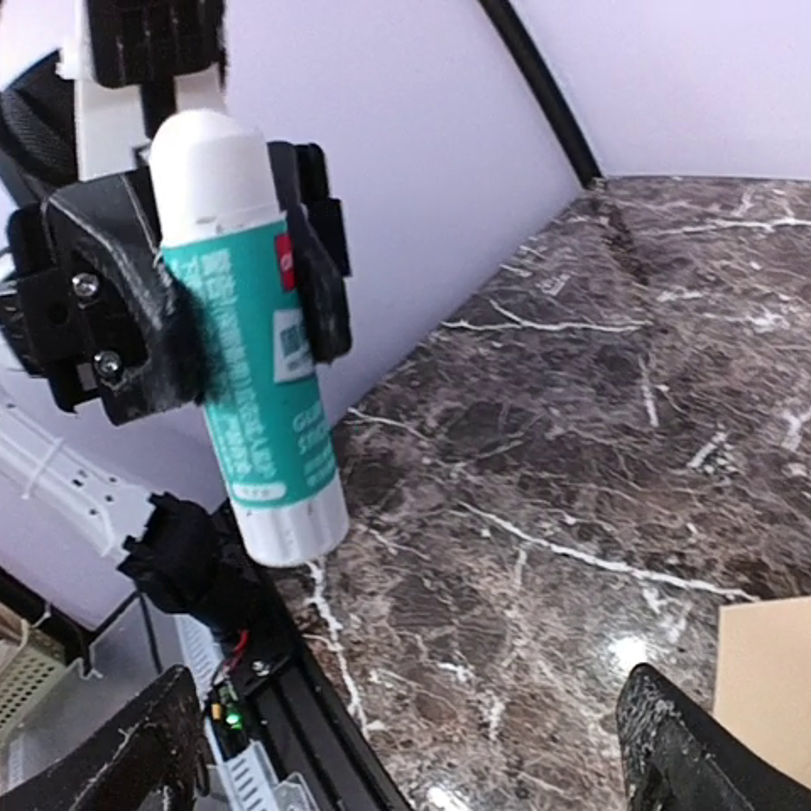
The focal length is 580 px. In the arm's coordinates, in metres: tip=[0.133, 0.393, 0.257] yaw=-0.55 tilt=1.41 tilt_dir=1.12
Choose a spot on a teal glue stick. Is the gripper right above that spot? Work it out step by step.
Teal glue stick: pixel (222, 218)
Going straight down, the gripper lands: below the picture
Gap right in the picture ≈ 0.011 m
Gap up in the picture ≈ 0.043 m
Picture right, in the arm's axes = (cos(yaw), sin(yaw)) = (cos(-0.55), sin(-0.55)) = (0.853, -0.523)
Picture up, in the arm's axes = (-sin(yaw), cos(yaw)) = (0.523, 0.853)
Move = gap right × picture right + gap up × picture up = 0.011 × (0.853, -0.523) + 0.043 × (0.523, 0.853) = (0.032, 0.031) m
Goal = tip + move = (0.133, 0.393) + (0.032, 0.031) = (0.165, 0.424) m
Length of the move = √(0.032² + 0.031²) = 0.045 m
Lined up (within 0.02 m)? 0.045 ≥ 0.02, so no
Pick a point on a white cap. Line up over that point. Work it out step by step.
White cap: pixel (210, 164)
Going straight down, the gripper lands: below the picture
Gap right in the picture ≈ 0.013 m
Gap up in the picture ≈ 0.046 m
Picture right, in the arm's axes = (cos(yaw), sin(yaw)) = (cos(-0.55), sin(-0.55)) = (0.853, -0.523)
Picture up, in the arm's axes = (-sin(yaw), cos(yaw)) = (0.523, 0.853)
Move = gap right × picture right + gap up × picture up = 0.013 × (0.853, -0.523) + 0.046 × (0.523, 0.853) = (0.035, 0.032) m
Goal = tip + move = (0.133, 0.393) + (0.035, 0.032) = (0.168, 0.425) m
Length of the move = √(0.035² + 0.032²) = 0.047 m
Lined up already (within 0.02 m)? 0.047 ≥ 0.02, so no
